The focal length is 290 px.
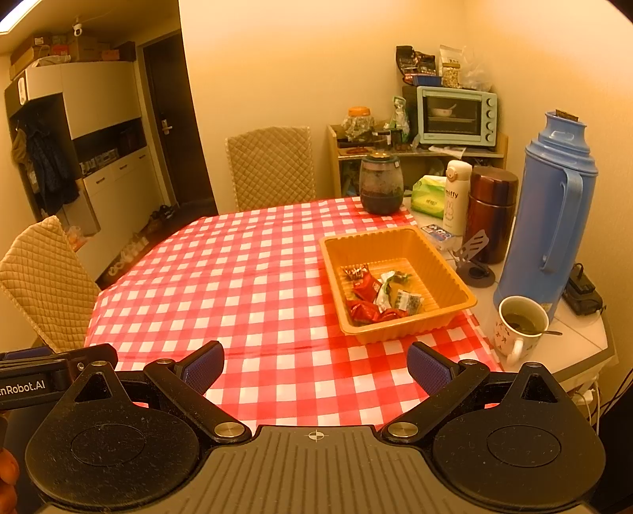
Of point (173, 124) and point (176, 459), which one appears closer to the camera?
point (176, 459)

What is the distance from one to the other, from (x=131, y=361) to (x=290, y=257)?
41.4cm

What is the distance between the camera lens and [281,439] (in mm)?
54

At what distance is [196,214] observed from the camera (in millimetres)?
3057

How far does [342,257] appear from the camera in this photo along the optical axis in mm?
616

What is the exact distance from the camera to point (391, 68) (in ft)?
4.29

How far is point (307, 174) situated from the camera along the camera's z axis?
1.44 meters

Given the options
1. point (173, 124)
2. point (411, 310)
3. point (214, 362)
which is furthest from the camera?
point (173, 124)

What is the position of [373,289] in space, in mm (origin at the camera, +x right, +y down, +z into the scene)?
(102, 29, 515)

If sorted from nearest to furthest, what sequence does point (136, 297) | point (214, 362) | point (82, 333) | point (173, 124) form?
point (214, 362)
point (136, 297)
point (82, 333)
point (173, 124)

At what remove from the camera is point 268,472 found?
4.5 centimetres

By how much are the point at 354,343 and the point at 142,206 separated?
3061mm

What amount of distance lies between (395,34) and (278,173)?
1056 millimetres

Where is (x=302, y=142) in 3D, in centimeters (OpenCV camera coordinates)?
(-6.9, -64.5, 136.5)

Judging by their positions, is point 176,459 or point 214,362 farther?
point 214,362

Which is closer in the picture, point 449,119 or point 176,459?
point 176,459

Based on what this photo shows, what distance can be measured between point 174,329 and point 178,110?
10.517ft

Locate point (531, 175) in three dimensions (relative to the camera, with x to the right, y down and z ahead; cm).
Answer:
(31.1, -14.1, 32.8)

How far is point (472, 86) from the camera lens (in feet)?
3.69

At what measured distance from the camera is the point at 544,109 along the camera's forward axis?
79.5 centimetres

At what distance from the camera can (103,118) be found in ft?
6.36

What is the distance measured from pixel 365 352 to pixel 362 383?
0.181 ft

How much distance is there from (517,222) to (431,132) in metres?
1.06
